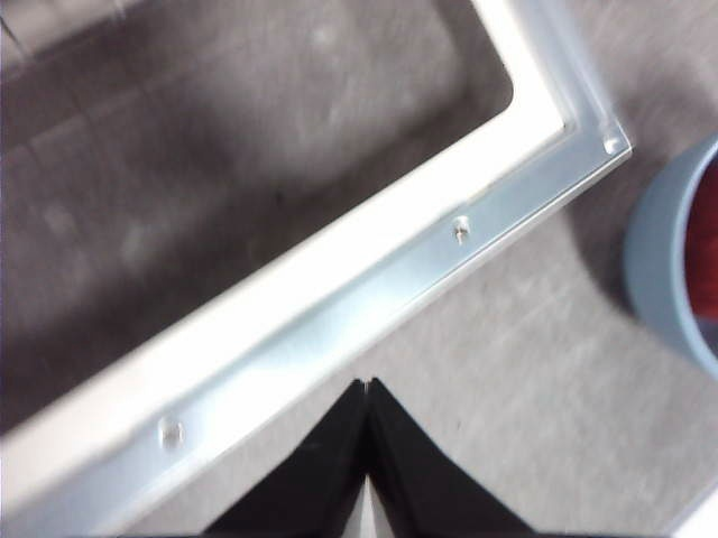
[request] Tell me whether pixel (145, 297) is closer to the camera than pixel (555, 335). Answer in JSON.
[reply] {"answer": true}
[request] How far does the camera sit from pixel (550, 61) (inches)? Answer in JSON.
[reply] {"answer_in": 7.9}
[request] How much larger is the depth of pixel (623, 34) than that of pixel (263, 187) (inches)? Answer in JSON.
[reply] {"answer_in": 1.9}
[request] Checking: how far is pixel (268, 167) from pixel (263, 187) (inches)? Answer in JSON.
[reply] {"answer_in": 0.3}
[request] Please estimate how far pixel (550, 61) lies from pixel (683, 89). In inches, please. Answer in JSON.
[reply] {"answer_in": 4.9}
[request] What's the camera's distance to pixel (268, 167) (inches)? Answer in JSON.
[reply] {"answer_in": 8.4}
[request] How far does the camera sit from pixel (683, 89) (inches)? Answer in JSON.
[reply] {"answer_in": 10.8}
